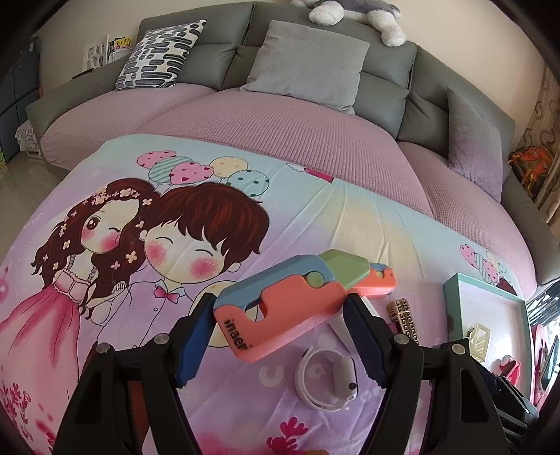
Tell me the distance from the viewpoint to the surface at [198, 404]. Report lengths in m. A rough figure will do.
Roughly 0.12m
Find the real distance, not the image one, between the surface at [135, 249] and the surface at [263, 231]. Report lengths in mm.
Roughly 144mm
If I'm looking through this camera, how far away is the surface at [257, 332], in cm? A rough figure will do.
Roughly 10cm
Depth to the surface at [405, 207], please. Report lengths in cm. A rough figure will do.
Roughly 34cm
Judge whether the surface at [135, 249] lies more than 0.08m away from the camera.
Yes
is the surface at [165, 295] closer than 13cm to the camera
No
